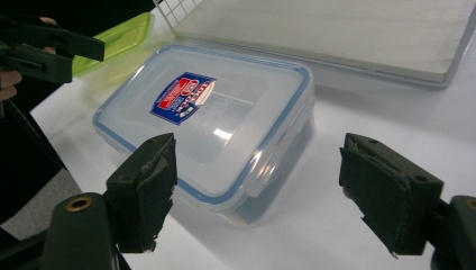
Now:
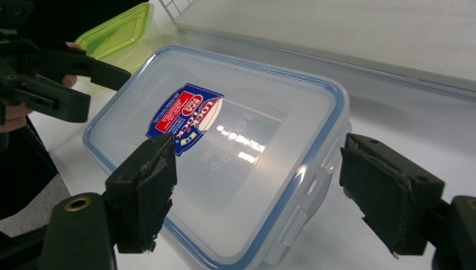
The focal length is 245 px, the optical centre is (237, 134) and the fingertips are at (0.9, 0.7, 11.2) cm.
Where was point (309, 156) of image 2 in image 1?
[280, 119]
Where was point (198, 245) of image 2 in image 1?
[192, 186]
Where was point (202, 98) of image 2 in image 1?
[198, 82]
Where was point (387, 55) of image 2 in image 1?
[352, 52]
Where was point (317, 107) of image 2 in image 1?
[288, 84]
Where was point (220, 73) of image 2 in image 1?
[213, 63]
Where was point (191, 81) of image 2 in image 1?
[189, 70]
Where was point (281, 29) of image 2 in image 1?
[265, 34]
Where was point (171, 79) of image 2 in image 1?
[171, 70]
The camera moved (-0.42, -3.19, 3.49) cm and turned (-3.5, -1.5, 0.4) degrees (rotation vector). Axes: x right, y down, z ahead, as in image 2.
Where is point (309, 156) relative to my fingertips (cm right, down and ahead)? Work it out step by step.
In image 1: (280, 119)
Lens distortion: small
Without the rotation = (280, 119) rotated by (3.5, 1.5, -0.4) degrees = (287, 103)
Parallax in y = 103 - 156 = -53 px
Pixels from centre = 103 - 134 = -31 px
Depth = (focal length × move down - pixels from centre × move ahead) / parallax = (245 × (-3.19) - (-31) × 3.49) / (-53) = (-781.55 - (-108.19)) / (-53) = -673.36 / (-53) = 12.7 cm
Right of the camera = (x - centre x) × depth / focal length = (309 - 237) × 12.7 / 245 = 3.7 cm
Down from the camera = (y - centre y) × depth / focal length = (156 - 134) × 12.7 / 245 = 1.1 cm
Offset = (right, down, depth) - fingertips = (3.7, 1.1, 12.7) - (0.9, 0.7, 11.2) = (2.8, 0.4, 1.5) cm
Between the fingers? maybe
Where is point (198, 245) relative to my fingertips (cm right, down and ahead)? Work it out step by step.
In image 1: (192, 186)
Lens distortion: small
Without the rotation = (192, 186) rotated by (3.5, 1.5, -0.4) degrees = (199, 171)
Parallax in y = 171 - 245 = -74 px
Pixels from centre = 171 - 134 = 37 px
Depth = (focal length × move down - pixels from centre × move ahead) / parallax = (245 × (-3.19) - 37 × 3.49) / (-74) = (-781.55 - 129.13) / (-74) = -910.68 / (-74) = 12.3 cm
Right of the camera = (x - centre x) × depth / focal length = (198 - 237) × 12.3 / 245 = -2.0 cm
Down from the camera = (y - centre y) × depth / focal length = (245 - 134) × 12.3 / 245 = 5.6 cm
Offset = (right, down, depth) - fingertips = (-2.0, 5.6, 12.3) - (0.9, 0.7, 11.2) = (-2.9, 4.9, 1.1) cm
Between the fingers? no
